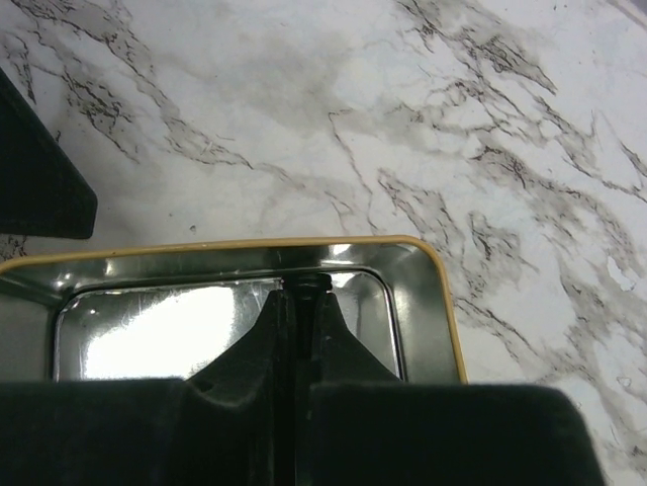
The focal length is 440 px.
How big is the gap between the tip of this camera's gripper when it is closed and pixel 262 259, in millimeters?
21

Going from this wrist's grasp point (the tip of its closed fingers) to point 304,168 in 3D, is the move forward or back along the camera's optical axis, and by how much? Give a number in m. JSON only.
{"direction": "forward", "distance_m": 0.024}

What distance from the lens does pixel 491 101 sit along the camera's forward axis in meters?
0.198

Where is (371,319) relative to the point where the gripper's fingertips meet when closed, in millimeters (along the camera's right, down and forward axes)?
(23, 8, 11)

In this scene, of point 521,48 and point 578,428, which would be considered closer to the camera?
point 578,428

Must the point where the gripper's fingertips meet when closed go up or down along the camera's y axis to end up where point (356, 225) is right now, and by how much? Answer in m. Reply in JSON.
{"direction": "up", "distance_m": 0.027}

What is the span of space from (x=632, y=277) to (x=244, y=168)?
171 mm

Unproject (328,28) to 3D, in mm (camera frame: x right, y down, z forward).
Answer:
(2, -94, 192)

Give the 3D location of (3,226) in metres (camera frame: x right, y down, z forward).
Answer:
(-0.074, -0.004, 0.100)

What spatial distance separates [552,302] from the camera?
0.582ft

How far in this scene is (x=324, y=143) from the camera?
0.582 feet

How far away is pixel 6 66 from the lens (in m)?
0.162

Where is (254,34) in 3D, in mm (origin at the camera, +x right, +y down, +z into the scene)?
(-29, -87, 184)

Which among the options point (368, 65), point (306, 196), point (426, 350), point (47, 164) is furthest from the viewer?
point (368, 65)

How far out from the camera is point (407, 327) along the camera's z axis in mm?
158

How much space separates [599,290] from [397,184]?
9.7cm

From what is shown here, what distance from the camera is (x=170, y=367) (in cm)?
14.6

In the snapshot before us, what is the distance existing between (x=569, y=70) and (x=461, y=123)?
0.229 feet

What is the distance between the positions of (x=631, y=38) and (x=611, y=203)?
97 millimetres

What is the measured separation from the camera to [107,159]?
0.160 metres

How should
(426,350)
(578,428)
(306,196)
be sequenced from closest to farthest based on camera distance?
(578,428)
(426,350)
(306,196)

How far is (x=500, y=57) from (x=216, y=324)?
175 millimetres

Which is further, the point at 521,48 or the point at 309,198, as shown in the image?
the point at 521,48

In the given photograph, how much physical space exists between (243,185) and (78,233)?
0.065 meters

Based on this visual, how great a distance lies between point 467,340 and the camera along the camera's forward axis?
0.547 ft

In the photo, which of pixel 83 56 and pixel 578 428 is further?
pixel 83 56

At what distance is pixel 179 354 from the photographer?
0.147 m
